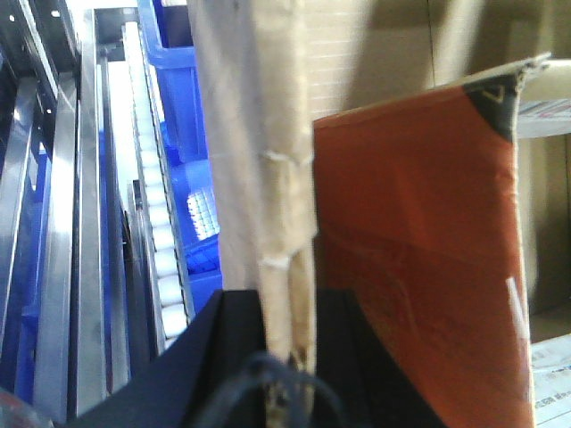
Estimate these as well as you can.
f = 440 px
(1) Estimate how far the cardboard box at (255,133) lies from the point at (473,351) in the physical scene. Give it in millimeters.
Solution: Straight-line distance, the point at (473,351) to the cardboard box at (255,133): 97 millimeters.
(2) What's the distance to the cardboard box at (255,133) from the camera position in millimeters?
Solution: The depth of the cardboard box at (255,133) is 88 millimeters.
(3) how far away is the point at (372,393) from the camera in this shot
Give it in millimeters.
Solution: The depth at the point at (372,393) is 71 millimeters.
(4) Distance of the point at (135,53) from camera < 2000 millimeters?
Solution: yes
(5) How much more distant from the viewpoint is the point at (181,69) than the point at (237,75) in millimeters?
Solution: Behind the point at (237,75), at a greater camera distance, sits the point at (181,69), by 353 millimeters.
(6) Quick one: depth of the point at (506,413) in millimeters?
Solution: From the viewpoint of this photo, the point at (506,413) is 128 millimeters away.
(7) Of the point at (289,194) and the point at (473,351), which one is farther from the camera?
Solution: Of the two, the point at (473,351) and the point at (289,194), the farther is the point at (473,351).
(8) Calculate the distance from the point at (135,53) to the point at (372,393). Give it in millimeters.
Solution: The actual distance between the point at (135,53) and the point at (372,393) is close to 760 millimeters.
